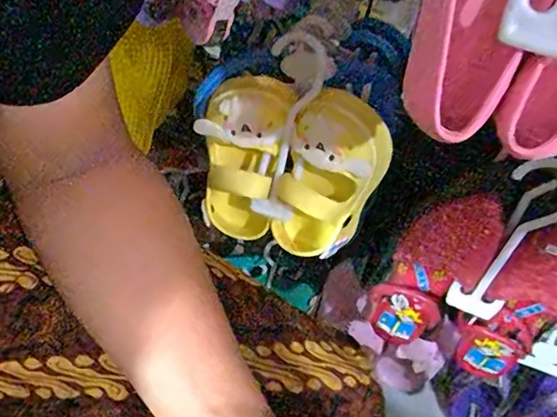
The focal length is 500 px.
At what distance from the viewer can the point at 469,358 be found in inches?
19.34

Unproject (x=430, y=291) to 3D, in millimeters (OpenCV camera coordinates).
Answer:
(136, 75, 457)

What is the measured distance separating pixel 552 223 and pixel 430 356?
358 millimetres

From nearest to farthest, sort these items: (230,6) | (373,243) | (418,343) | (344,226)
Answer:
(230,6) < (344,226) < (373,243) < (418,343)

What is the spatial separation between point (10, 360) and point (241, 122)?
0.247 metres

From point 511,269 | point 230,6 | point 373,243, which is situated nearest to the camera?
point 230,6

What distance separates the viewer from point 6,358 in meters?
0.333

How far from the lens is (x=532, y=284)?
0.396 m

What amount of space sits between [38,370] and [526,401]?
23.45 inches

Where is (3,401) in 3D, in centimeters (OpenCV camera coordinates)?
(-19.3, 13.5, 34.1)

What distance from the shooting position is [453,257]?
1.407 ft

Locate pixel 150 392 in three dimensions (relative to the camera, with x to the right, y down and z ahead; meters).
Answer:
(-0.078, 0.113, 0.302)

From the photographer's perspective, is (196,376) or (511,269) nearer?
(196,376)

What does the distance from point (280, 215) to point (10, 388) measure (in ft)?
0.819

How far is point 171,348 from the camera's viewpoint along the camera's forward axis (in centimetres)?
30.3

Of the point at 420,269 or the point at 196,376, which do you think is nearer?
the point at 196,376

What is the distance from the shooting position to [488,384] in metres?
0.673

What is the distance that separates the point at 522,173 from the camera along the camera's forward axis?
1.161ft

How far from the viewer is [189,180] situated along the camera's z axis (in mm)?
470

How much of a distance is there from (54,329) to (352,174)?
9.96 inches

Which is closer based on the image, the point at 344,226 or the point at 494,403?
the point at 344,226

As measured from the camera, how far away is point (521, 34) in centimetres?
21.9

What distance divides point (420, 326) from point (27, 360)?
344mm
